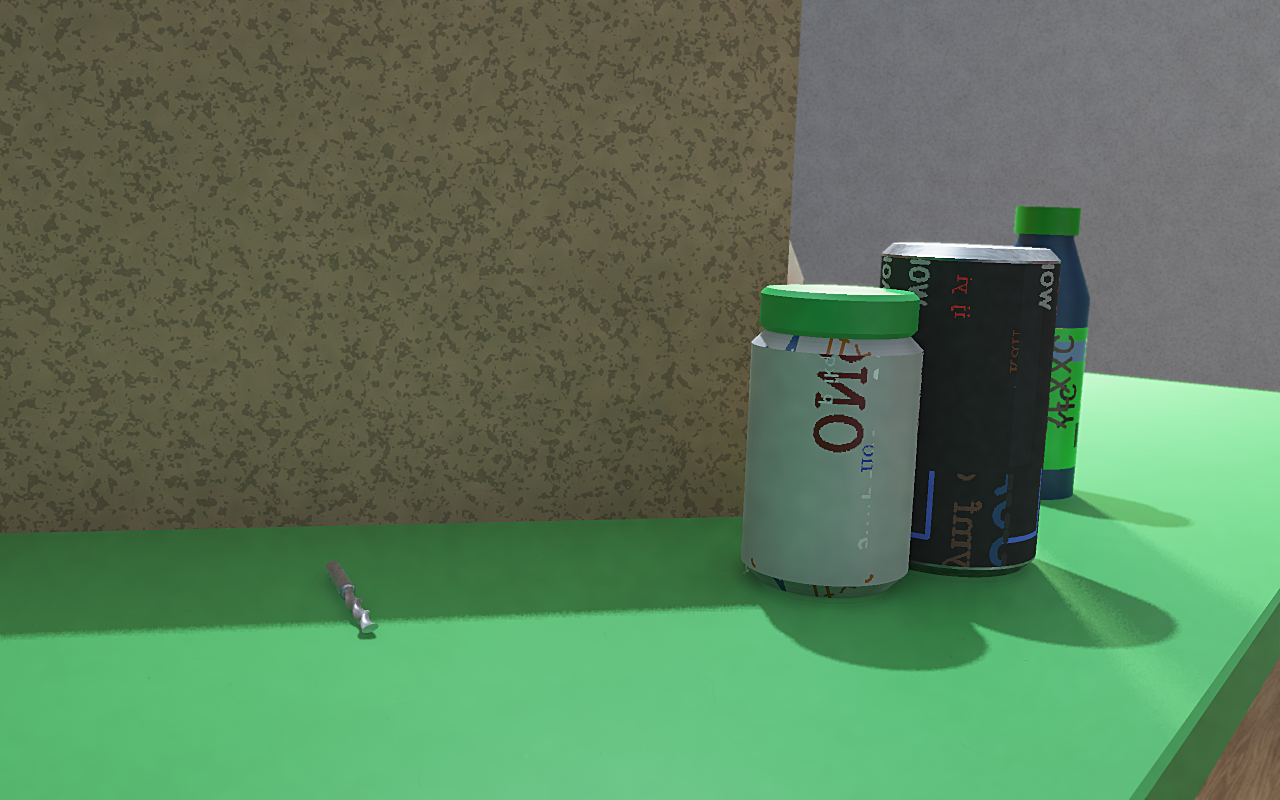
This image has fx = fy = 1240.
Report the point-to-point distance between the can located at [978, 401] and the point at [381, 97]. Roughly is fine.
255 mm
Depth ordering question: the point at [381, 97] in front of the jar located at [832, 439] relative to the camera?
no
Report the depth value at the point at [4, 113]. Roughly is fine.
454 mm
Along the viewing direction, how far away is the can located at [978, 401]? Roughly is fine.
449 mm
Which is farther from the spot the photo was taken from, the point at [367, 256] or the point at [1043, 514]?
the point at [1043, 514]
How far are the point at [4, 113] and the jar located at [832, 439] from each other? Roughly is fine.
322 mm
Calculate the distance from the point at [363, 454] to the point at [1043, 514]. Roughly is fine.
306 mm
Estimate how far from the lens the point at [264, 195] is. Roughly is fine.
478 mm
